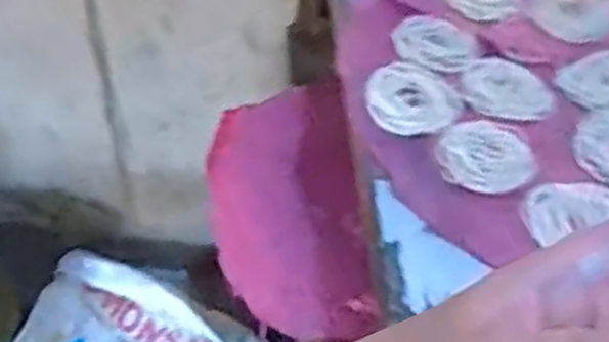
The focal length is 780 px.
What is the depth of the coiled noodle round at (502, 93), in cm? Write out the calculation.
Edge pixels: (460, 77), (554, 105)
Physical size: about 7.8 cm
Size in the image = sqrt((554 - 460)^2 + (105 - 77)^2) = 98 px
Distance = focal length * physical size / size in the image = 780 * 7.8 / 98 = 62.1 cm
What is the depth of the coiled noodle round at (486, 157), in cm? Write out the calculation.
Edge pixels: (435, 157), (534, 157)
Physical size: about 7.3 cm
Size in the image = 534 - 435 = 99 px
Distance = focal length * physical size / size in the image = 780 * 7.3 / 99 = 57.5 cm
